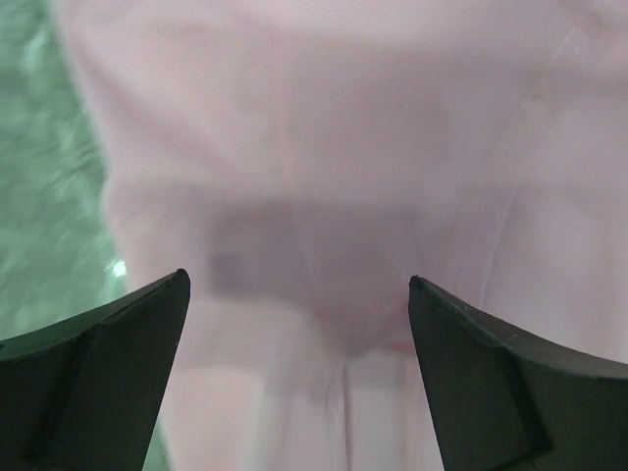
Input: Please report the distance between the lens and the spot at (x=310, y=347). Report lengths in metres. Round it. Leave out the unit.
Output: 0.18
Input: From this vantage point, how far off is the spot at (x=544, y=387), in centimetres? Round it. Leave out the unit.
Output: 6
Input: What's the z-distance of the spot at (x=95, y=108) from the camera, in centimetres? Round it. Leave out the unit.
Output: 15
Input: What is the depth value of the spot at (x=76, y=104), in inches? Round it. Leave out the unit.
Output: 6
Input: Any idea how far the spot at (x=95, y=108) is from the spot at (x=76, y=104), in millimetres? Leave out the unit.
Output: 8
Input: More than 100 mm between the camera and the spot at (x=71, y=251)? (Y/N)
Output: Y.
